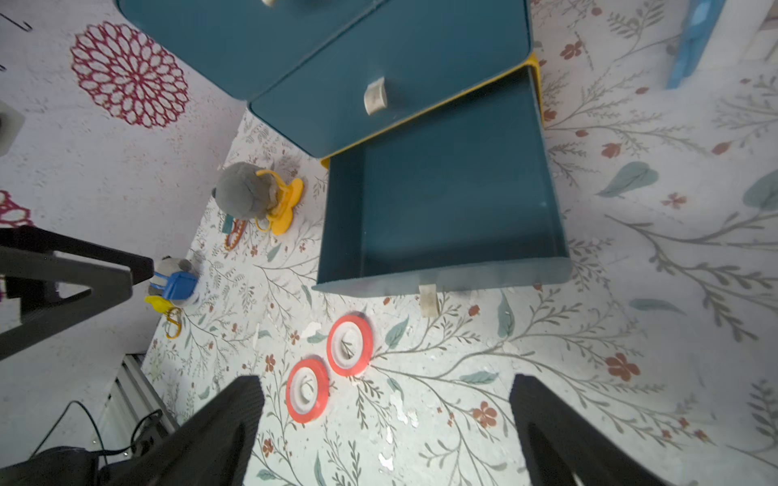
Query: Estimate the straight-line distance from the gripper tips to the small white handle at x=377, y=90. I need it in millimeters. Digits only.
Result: 162
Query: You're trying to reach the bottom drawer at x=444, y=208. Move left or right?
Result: right
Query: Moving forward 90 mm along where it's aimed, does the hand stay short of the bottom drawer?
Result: Yep.
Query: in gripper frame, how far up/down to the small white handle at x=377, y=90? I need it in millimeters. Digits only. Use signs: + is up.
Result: 89
